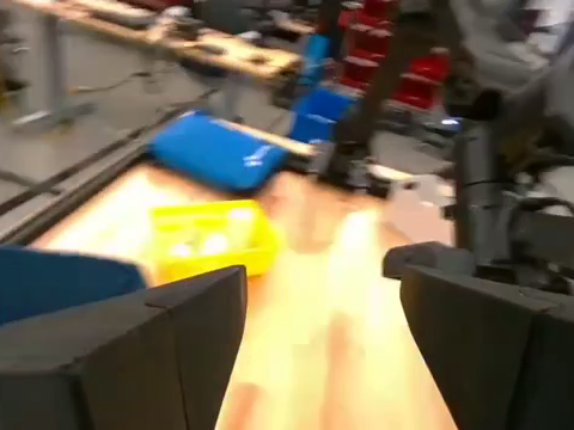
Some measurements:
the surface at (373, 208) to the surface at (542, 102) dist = 0.54 m
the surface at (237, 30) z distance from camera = 2.60 m
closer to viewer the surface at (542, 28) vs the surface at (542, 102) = the surface at (542, 102)
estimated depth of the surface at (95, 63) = 3.52 m
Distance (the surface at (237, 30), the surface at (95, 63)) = 1.69 m
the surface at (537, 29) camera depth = 3.36 m
